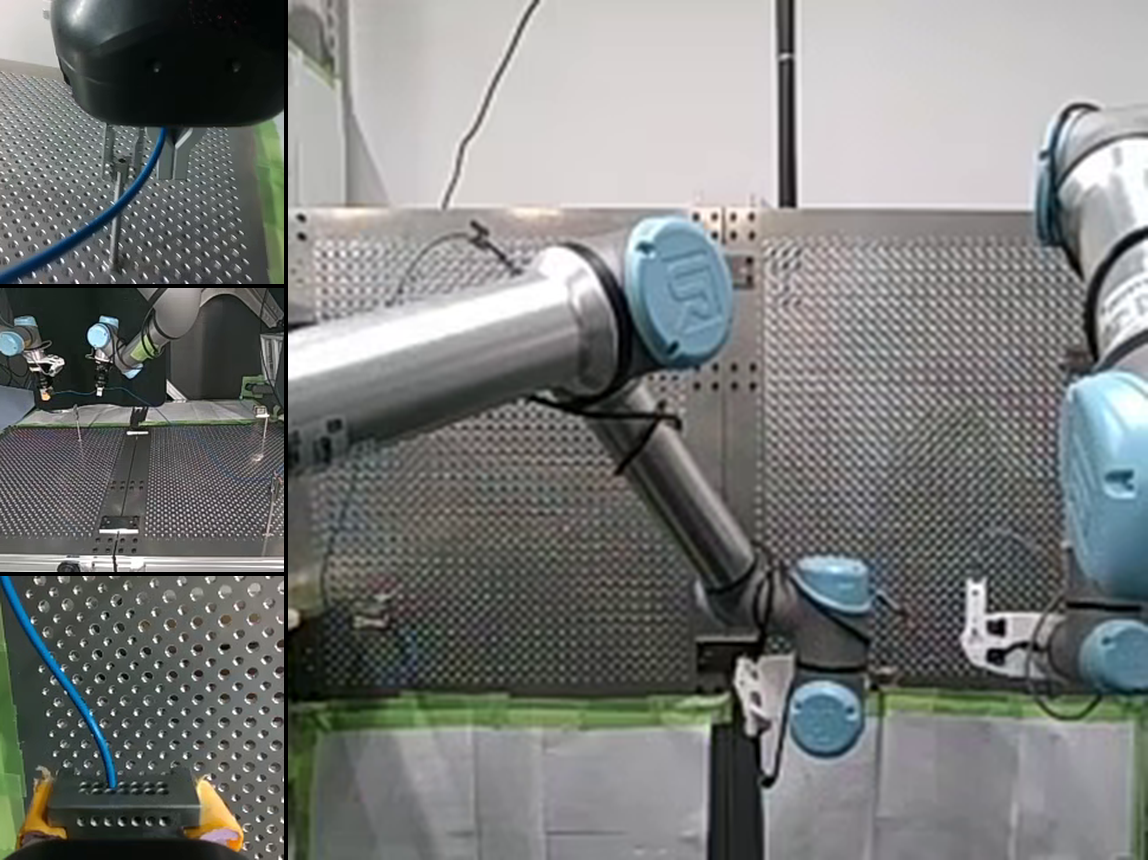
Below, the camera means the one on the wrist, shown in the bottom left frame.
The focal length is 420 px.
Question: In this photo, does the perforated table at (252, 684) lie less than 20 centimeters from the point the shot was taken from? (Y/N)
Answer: N

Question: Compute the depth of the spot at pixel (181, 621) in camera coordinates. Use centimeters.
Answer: 32.5 centimeters

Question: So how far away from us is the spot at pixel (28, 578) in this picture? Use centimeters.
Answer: 33.3 centimeters

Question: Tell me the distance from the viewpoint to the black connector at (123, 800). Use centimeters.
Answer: 11.4 centimeters

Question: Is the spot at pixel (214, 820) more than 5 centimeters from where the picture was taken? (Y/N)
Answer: Y

